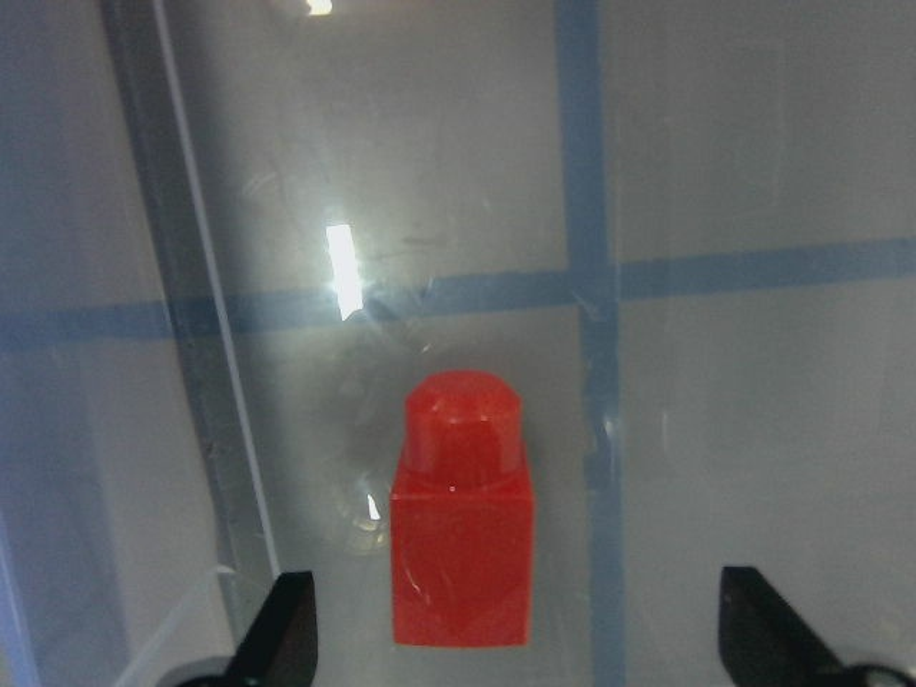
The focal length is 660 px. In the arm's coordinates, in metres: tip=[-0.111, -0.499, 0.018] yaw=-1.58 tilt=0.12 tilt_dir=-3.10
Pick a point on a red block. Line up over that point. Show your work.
Red block: at (461, 524)
Going straight down, the gripper lands at: (513, 584)
Error right in the picture ~ -0.012 m
Error up in the picture ~ 0.024 m
Picture right, in the arm's axes = (cos(yaw), sin(yaw)) = (cos(-1.58), sin(-1.58)) = (-0.009, -1.000)
Picture up, in the arm's axes = (-sin(yaw), cos(yaw)) = (1.000, -0.009)
Move = error right * picture right + error up * picture up = -0.012 * (-0.009, -1.000) + 0.024 * (1.000, -0.009) = (0.024, 0.012) m
Target = tip + move = (-0.111, -0.499) + (0.024, 0.012) = (-0.087, -0.487) m
Length of the move = sqrt(0.024**2 + 0.012**2) = 0.027 m
Lined up to begin with (within 0.02 m)? 0.027 >= 0.02, so no
